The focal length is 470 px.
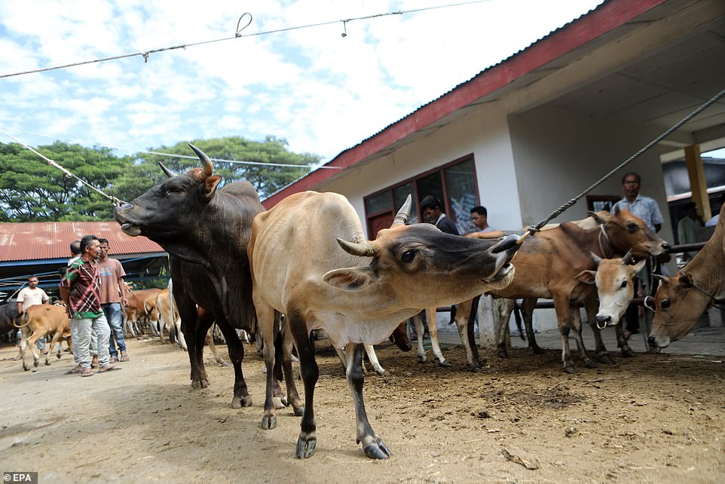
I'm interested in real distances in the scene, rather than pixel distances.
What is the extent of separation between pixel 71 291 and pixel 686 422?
8165 mm

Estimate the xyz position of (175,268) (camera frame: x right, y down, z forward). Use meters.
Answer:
(-2.24, 0.31, 5.65)

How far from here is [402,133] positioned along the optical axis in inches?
355

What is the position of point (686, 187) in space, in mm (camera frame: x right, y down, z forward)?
(10216, -1720, 14867)

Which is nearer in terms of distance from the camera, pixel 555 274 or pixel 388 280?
pixel 388 280

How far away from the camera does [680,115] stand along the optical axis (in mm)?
10102

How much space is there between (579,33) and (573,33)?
0.09 meters

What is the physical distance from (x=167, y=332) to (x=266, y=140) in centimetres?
2295

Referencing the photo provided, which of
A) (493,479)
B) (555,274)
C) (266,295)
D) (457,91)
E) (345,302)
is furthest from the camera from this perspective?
(457,91)

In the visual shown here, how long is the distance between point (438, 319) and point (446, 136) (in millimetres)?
3855

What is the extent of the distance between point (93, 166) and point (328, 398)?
31716mm

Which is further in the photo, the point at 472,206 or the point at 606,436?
the point at 472,206

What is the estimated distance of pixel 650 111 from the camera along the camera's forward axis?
963cm

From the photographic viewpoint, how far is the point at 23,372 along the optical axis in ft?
30.7

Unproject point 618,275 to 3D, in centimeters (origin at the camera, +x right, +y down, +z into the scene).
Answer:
(266, 35, 490)

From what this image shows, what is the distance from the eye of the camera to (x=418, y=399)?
4332 millimetres

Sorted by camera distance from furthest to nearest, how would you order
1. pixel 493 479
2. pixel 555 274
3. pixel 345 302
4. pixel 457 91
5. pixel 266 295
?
pixel 457 91
pixel 555 274
pixel 266 295
pixel 345 302
pixel 493 479

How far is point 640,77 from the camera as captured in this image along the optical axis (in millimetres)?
7840

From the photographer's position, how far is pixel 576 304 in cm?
561

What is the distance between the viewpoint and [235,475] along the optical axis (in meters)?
2.83

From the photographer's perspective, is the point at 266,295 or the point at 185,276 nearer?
the point at 266,295

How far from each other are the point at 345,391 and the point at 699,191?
1122cm

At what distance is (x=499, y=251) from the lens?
2488mm
